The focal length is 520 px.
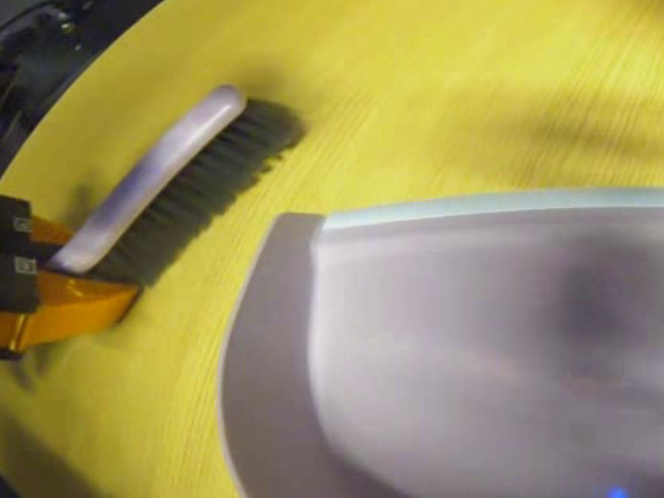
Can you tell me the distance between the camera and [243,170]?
0.998ft

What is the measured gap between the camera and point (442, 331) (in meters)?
0.17

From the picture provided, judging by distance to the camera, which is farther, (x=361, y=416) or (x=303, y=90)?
(x=303, y=90)

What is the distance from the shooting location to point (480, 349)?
0.524 ft

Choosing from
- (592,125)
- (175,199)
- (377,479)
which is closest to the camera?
(377,479)

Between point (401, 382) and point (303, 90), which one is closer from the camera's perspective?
point (401, 382)

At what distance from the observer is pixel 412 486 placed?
0.14 m

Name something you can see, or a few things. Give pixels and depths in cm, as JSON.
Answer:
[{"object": "dustpan", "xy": [568, 386], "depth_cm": 14.1}]

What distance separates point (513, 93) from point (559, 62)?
3.9cm

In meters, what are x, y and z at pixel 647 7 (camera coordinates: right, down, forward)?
(0.173, -0.201, 0.260)

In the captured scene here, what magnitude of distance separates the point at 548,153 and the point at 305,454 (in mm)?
186

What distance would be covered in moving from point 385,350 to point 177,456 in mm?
152

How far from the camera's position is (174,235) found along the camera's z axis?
30.5 cm

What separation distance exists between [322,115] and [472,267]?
184 mm

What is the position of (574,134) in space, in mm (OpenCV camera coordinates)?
(113, -70, 228)

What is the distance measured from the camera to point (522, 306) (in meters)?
0.16

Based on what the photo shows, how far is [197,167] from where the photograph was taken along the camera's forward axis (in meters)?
0.30

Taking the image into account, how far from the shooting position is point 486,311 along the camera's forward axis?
163 millimetres
